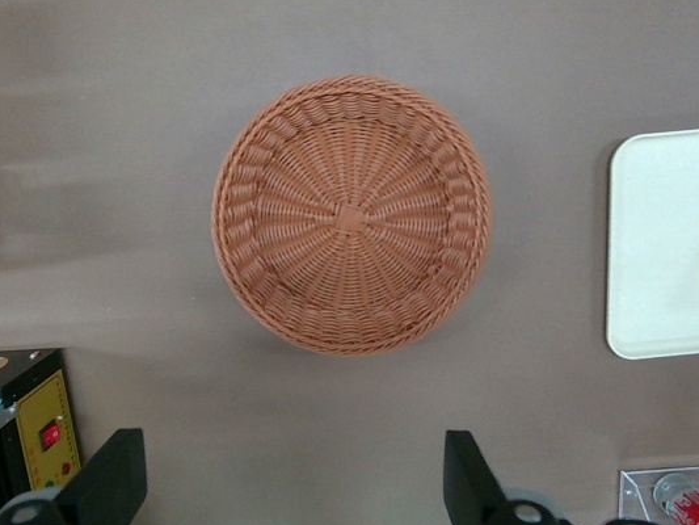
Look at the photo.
> is the spot at pixel (593,116) closer than 300mm to the camera
Return JSON.
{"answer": false}
> What depth does the camera see the spot at pixel (134,168) at, in mm? Return JSON.
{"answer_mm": 574}
> How far away from the viewer does the spot at pixel (186,120) sit, in mm? Return JSON.
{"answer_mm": 565}
> What distance is the basket near (350,213) from the camera at, in mm? Return JSON.
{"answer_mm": 576}
